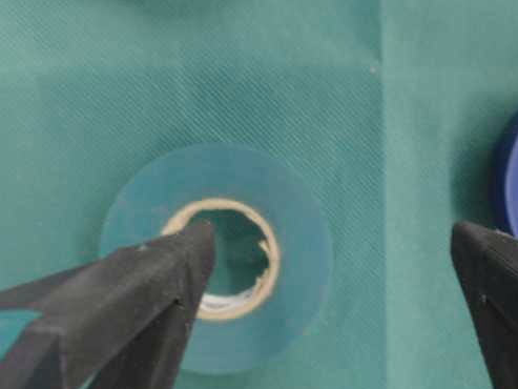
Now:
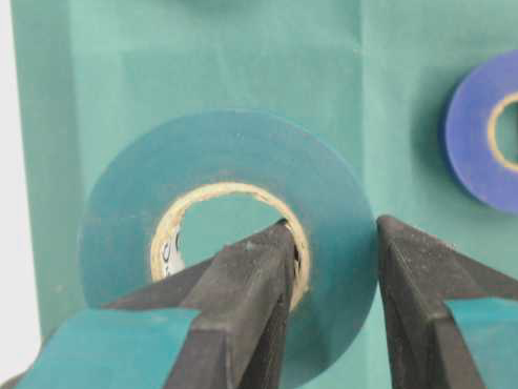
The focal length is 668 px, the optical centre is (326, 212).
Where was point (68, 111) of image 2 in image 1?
out of view
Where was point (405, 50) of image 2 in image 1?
[443, 70]
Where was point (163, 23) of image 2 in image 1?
[99, 33]
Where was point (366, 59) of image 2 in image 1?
[388, 82]
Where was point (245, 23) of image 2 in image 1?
[216, 32]
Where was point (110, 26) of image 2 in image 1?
[25, 38]
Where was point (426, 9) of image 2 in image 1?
[473, 12]
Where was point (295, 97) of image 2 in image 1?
[288, 136]
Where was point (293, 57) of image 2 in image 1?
[285, 80]
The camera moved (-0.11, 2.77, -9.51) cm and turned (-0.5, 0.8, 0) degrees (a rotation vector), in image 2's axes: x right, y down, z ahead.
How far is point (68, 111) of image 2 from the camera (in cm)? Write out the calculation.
Same point in image 1: out of view, so can't triangulate
Depth ≈ 31.5 cm
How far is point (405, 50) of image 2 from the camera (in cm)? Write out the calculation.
Same point in image 1: (443, 70)
Lens distortion: small
Without the rotation = (443, 70) rotated by (0.5, -0.8, 0) degrees = (434, 64)
Shift in x = 434 - 405 = 29 px
Pixels from centre = 434 - 326 = 108 px
Depth = (focal length * move right - pixels from centre * move ahead) / shift = (668 * (-0.11) - 108 * (-9.51)) / 29 = (-73.48 - (-1027.08)) / 29 = 953.6 / 29 = 32.9 cm
